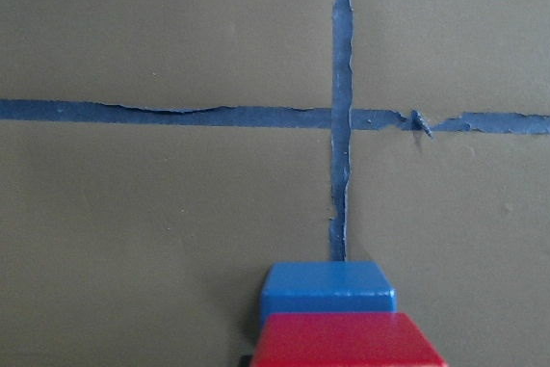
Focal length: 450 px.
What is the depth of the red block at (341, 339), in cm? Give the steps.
True size: about 5.0 cm
Edge pixels: (260, 339), (427, 339)
Size in pixels = 427 - 260 = 167 px
Depth = focal length * true size / size in pixels = 450 * 5.0 / 167 = 13.5 cm
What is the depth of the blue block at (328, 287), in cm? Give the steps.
True size: about 4.9 cm
Edge pixels: (261, 294), (388, 282)
Size in pixels = sqrt((388 - 261)^2 + (294 - 282)^2) = 128 px
Depth = focal length * true size / size in pixels = 450 * 4.9 / 128 = 17.2 cm
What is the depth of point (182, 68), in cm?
21.6
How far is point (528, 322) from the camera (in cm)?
21.2
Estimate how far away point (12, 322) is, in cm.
20.7
